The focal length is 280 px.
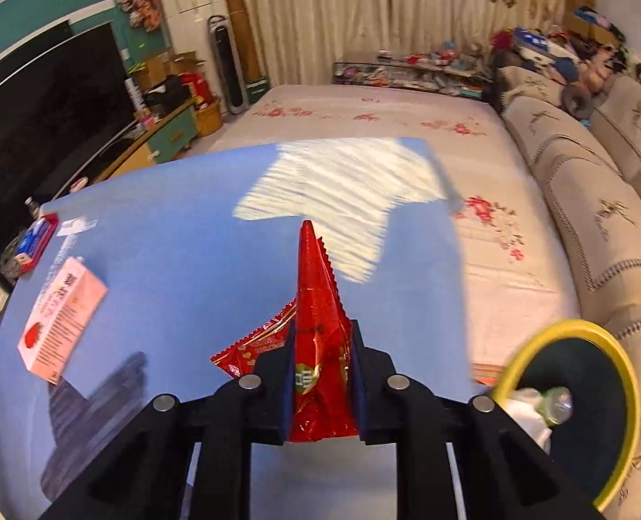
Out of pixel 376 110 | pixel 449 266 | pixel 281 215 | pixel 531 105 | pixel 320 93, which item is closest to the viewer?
pixel 449 266

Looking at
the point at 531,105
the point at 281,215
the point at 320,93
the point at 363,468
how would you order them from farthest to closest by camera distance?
1. the point at 320,93
2. the point at 531,105
3. the point at 281,215
4. the point at 363,468

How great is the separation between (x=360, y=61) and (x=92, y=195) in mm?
2405

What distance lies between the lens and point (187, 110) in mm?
1684

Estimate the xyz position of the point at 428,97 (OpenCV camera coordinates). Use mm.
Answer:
(781, -1185, 1679)

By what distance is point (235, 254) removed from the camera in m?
0.230

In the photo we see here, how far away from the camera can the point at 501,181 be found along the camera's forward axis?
105.2 centimetres

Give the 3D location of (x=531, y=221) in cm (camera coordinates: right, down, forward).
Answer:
(85.5, -15.6, 89.2)

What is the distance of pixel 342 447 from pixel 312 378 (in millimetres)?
82

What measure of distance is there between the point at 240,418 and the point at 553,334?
28.8 cm

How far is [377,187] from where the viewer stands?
250 millimetres

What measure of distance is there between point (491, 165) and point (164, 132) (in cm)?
197.8

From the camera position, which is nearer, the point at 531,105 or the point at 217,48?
the point at 531,105

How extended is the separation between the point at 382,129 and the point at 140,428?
1.578 m

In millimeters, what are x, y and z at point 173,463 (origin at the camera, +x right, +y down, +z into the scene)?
(-35, 48, 46)

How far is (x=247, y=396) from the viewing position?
6.9 cm

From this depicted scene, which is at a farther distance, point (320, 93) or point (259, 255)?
point (320, 93)

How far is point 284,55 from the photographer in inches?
81.68

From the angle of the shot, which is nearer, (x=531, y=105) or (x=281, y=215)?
(x=281, y=215)

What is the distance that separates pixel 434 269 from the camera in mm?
203

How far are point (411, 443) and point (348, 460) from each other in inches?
4.34

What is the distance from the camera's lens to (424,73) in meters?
1.742

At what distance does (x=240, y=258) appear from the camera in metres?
0.226
